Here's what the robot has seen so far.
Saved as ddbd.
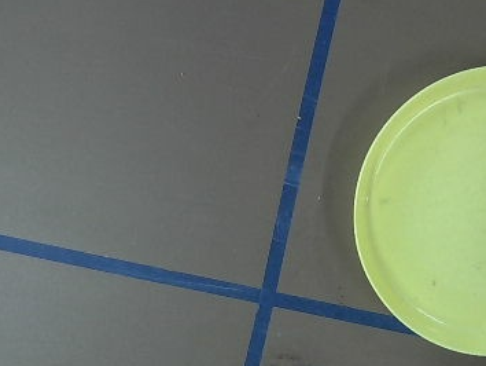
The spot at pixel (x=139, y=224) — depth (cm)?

41.7

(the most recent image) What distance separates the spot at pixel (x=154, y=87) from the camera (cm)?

41.1

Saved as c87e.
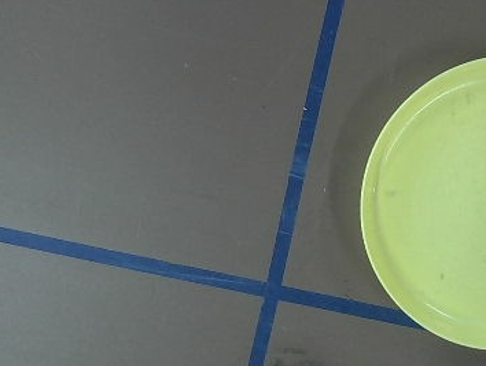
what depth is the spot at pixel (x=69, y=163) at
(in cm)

41.2

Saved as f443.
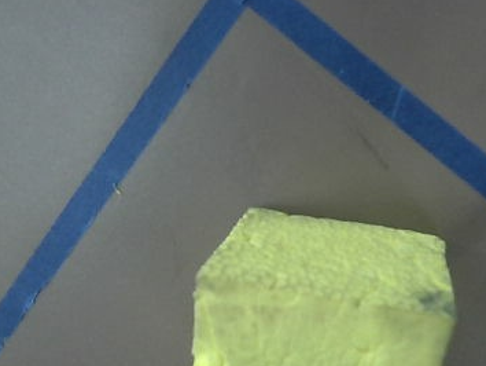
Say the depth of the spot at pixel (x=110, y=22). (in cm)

19.2

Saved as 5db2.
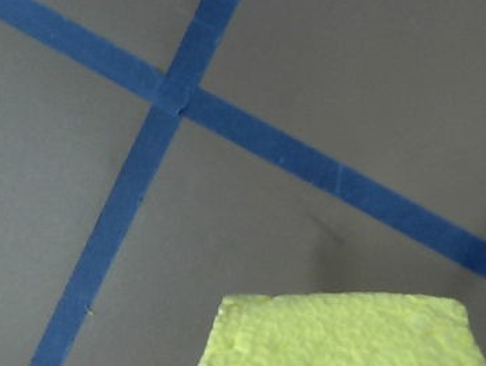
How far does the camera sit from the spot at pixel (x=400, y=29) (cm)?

17.8

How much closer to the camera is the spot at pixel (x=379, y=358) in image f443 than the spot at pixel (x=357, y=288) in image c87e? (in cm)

27.4

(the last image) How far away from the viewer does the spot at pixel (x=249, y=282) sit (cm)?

19.9

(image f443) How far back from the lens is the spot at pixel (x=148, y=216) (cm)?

20.5

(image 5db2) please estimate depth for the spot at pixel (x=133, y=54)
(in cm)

19.3

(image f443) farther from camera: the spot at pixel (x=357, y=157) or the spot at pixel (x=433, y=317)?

spot at pixel (x=357, y=157)

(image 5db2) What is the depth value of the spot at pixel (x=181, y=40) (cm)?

18.9

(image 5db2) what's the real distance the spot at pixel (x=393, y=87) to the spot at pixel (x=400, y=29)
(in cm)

1.6

